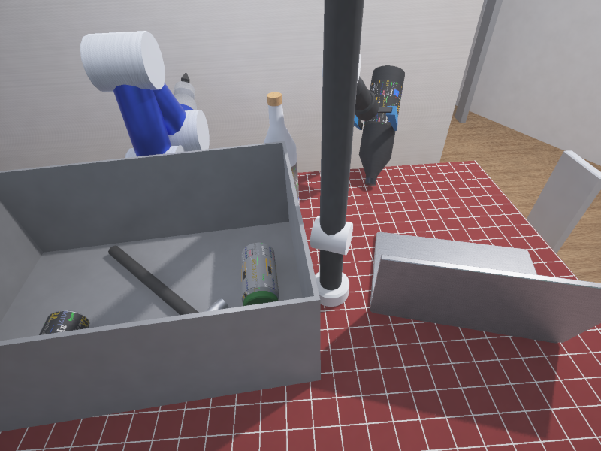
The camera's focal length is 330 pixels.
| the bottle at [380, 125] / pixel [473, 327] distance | 534 mm |
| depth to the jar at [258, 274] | 611 mm |
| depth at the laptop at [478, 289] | 468 mm |
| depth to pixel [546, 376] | 524 mm |
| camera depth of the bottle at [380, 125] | 866 mm |
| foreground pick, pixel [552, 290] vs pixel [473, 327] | Pixel [552, 290] |
